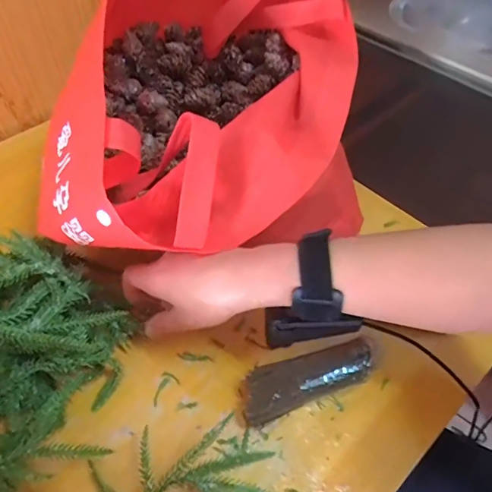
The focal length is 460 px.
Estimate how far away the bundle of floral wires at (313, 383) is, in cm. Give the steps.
Endpoints: (244, 403), (370, 347)
Real size: about 11.6 cm
Size in pixels = sqrt((370 - 244)^2 + (403 - 347)^2) = 138 px
Depth = focal length * real size / size in pixels = 460 * 11.6 / 138 = 38.7 cm
